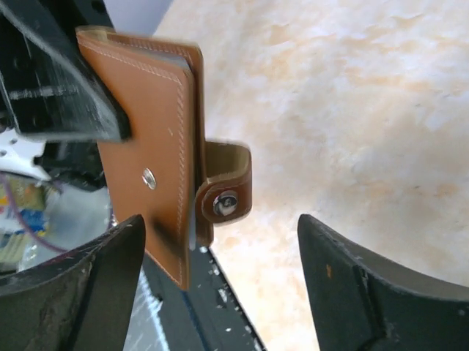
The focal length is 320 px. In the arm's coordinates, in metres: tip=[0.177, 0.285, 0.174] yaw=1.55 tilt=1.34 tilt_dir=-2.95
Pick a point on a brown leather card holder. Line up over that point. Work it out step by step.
Brown leather card holder: pixel (176, 175)
Going straight down, the gripper lands at: (221, 221)
Error right in the image ≈ 0.014 m (as if seen from straight overhead; perspective puts the point's pixel left of the landing spot)
Error up in the image ≈ 0.008 m
Image right, in the arm's axes = (cos(yaw), sin(yaw)) = (cos(1.55), sin(1.55)) = (0.021, 1.000)
Image up, in the arm's axes = (-sin(yaw), cos(yaw)) = (-1.000, 0.021)
Move = error right × image right + error up × image up = 0.014 × (0.021, 1.000) + 0.008 × (-1.000, 0.021) = (-0.008, 0.014) m
Target = tip + move = (0.177, 0.285) + (-0.008, 0.014) = (0.169, 0.299) m
Distance to move = √((-0.008)² + 0.014²) = 0.016 m
Lined up to begin with (within 0.02 m)? 0.016 < 0.02, so yes
